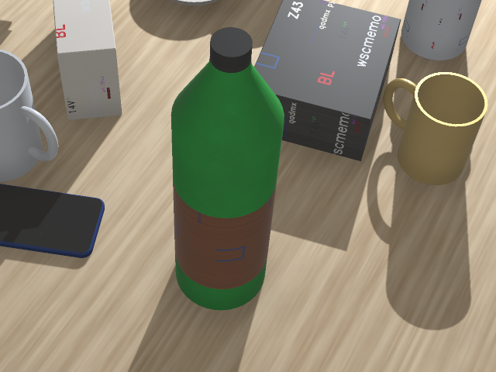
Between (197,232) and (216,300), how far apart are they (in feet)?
0.35

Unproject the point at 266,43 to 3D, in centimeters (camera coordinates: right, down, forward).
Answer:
(2.1, -15.5, 98.1)

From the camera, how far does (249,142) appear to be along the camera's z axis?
673 mm

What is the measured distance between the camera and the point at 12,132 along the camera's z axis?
2.915 ft

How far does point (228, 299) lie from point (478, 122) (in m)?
0.30

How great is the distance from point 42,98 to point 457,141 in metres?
0.46

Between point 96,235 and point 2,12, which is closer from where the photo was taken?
point 96,235

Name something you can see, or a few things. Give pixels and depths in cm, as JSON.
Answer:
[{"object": "bottle", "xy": [225, 175], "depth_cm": 69.1}, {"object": "mug", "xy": [20, 122], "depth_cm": 88.9}]

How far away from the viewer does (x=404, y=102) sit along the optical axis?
1.03 metres

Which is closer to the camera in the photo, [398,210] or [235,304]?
[235,304]

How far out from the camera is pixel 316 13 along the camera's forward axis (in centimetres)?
101.2

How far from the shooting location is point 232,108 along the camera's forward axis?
657 mm

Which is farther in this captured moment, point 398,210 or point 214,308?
point 398,210

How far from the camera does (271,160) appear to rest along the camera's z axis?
704mm

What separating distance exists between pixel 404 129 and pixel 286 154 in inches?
5.10

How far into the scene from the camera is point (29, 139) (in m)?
0.92

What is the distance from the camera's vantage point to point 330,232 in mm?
920

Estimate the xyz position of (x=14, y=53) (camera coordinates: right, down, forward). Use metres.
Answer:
(-0.272, -0.155, 1.049)
